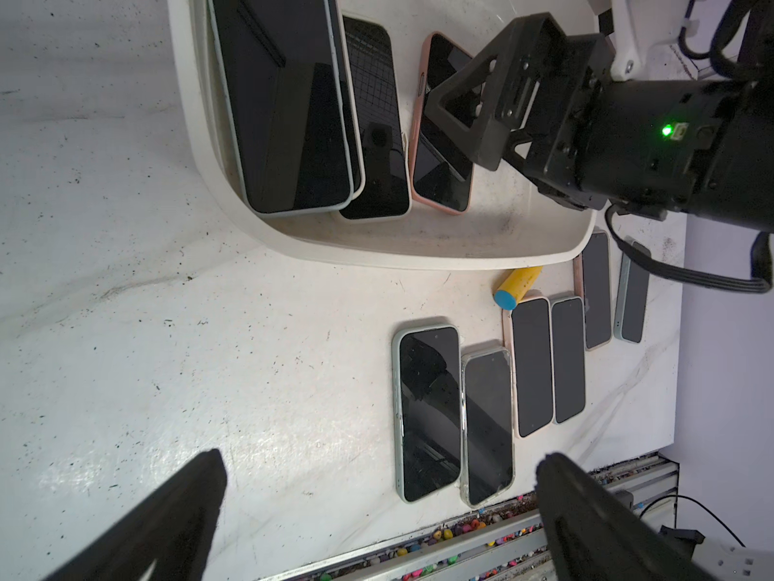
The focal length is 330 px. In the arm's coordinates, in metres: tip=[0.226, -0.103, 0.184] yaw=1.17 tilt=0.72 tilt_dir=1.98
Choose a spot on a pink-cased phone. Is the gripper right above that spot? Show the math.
Pink-cased phone: at (441, 171)
Where the gripper would land: (264, 366)
Gap right in the picture ≈ 0.156 m
Gap up in the picture ≈ 0.160 m
Picture right, in the arm's axes = (cos(yaw), sin(yaw)) = (cos(1.17), sin(1.17)) = (0.390, 0.921)
Picture up, in the arm's axes = (-sin(yaw), cos(yaw)) = (-0.921, 0.390)
Move = gap right · picture right + gap up · picture up = 0.156 · (0.390, 0.921) + 0.160 · (-0.921, 0.390) = (-0.087, 0.206) m
Goal = tip + move = (0.226, -0.103) + (-0.087, 0.206) = (0.139, 0.103) m
Distance to move = √((-0.087)² + 0.206²) = 0.224 m
Lined up (within 0.02 m)? 0.224 ≥ 0.02, so no
